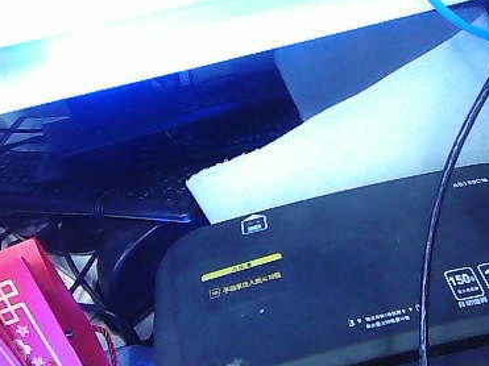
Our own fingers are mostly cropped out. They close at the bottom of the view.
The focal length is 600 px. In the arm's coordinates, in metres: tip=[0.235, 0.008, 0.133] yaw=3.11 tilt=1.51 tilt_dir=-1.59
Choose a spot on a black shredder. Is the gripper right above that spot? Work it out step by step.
Black shredder: pixel (378, 319)
Where the gripper would land: below the image
Error right in the image ≈ 0.024 m
Error up in the image ≈ 0.218 m
Image right, in the arm's axes = (cos(yaw), sin(yaw)) = (cos(3.11), sin(3.11)) = (-1.000, 0.032)
Image up, in the arm's axes = (-sin(yaw), cos(yaw)) = (-0.032, -1.000)
Move = error right * image right + error up * image up = 0.024 * (-1.000, 0.032) + 0.218 * (-0.032, -1.000) = (-0.031, -0.217) m
New position = tip + move = (0.235, 0.008) + (-0.031, -0.217) = (0.204, -0.209) m
Length of the move = sqrt((-0.031)^2 + (-0.217)^2) = 0.219 m
Lined up (within 0.02 m)? 0.219 >= 0.02, so no
